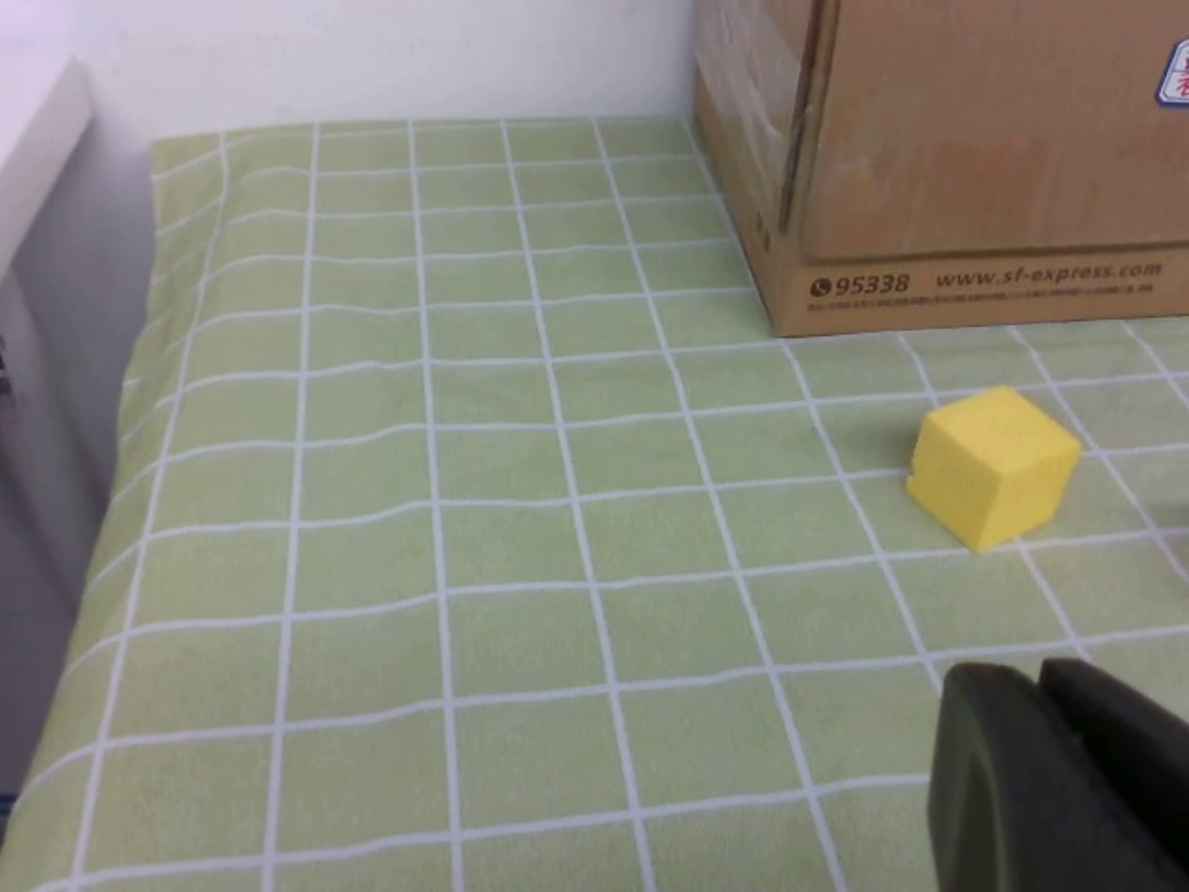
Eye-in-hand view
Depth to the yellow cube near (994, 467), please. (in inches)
14.1
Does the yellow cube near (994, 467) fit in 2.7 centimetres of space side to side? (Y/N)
N
